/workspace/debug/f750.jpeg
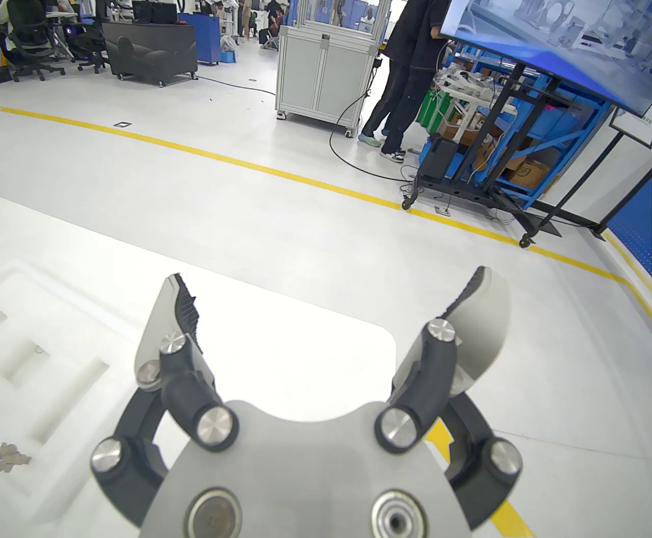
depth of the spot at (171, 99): 2.62 m
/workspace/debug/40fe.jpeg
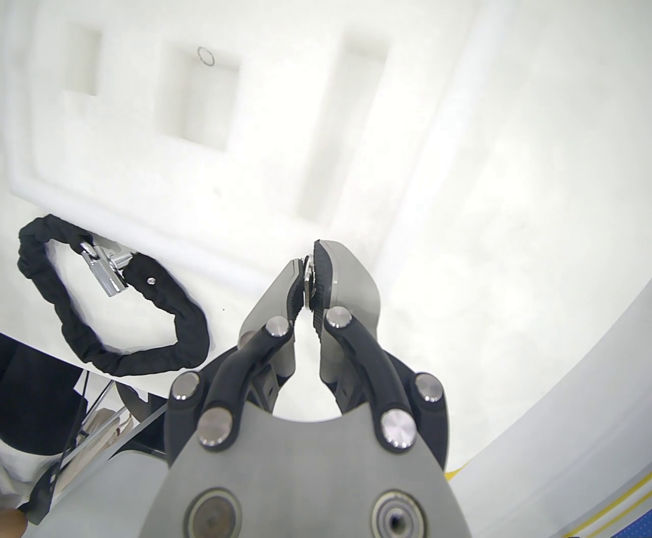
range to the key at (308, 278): 0.12 m
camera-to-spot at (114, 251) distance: 0.24 m
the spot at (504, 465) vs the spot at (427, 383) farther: the spot at (504, 465)
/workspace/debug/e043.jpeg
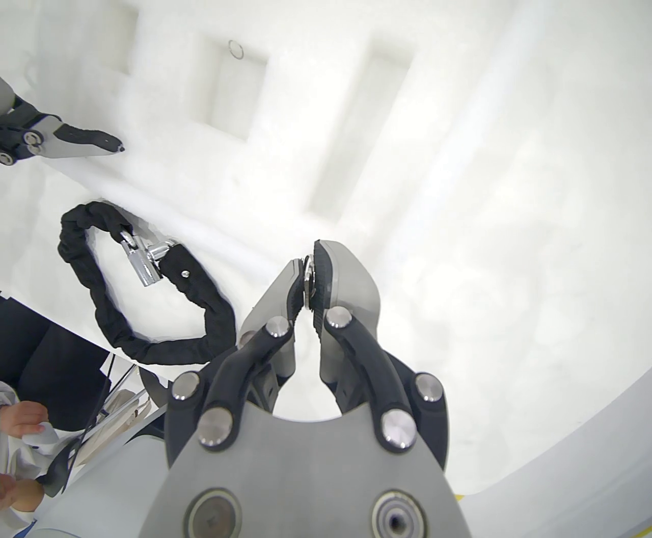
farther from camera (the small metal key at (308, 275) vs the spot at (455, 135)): the spot at (455, 135)
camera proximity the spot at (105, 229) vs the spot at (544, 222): the spot at (544, 222)
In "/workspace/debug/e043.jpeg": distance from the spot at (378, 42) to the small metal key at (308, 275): 0.14 m
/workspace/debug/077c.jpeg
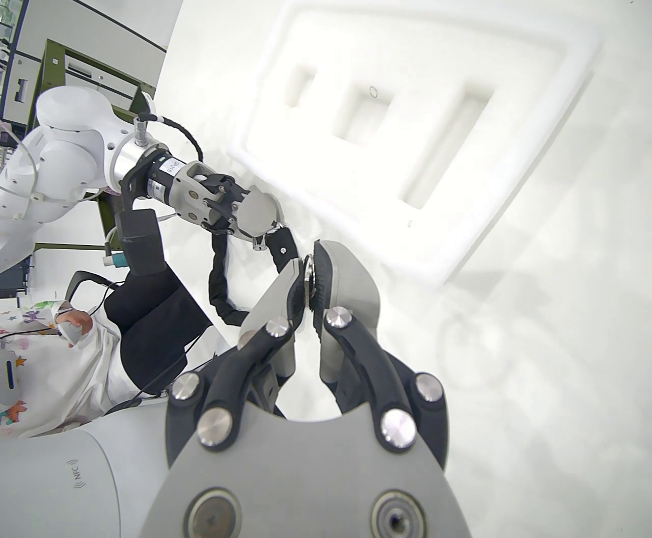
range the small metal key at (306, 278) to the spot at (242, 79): 0.39 m
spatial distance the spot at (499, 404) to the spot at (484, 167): 0.20 m
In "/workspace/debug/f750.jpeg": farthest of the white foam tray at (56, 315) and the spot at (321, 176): the spot at (321, 176)
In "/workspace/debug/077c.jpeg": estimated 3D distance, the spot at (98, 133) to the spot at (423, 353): 0.41 m
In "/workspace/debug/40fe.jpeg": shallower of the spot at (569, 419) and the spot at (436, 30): the spot at (436, 30)
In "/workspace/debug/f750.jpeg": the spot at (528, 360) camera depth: 1.11 m
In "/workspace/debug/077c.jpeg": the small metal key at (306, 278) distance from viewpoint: 0.12 m
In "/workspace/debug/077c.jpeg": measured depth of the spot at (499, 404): 0.20 m
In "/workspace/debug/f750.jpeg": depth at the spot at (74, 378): 0.26 m
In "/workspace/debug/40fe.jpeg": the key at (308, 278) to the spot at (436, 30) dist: 0.18 m
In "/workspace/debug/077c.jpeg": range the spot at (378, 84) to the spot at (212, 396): 0.26 m
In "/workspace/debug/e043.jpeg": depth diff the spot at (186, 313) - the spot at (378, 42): 0.15 m
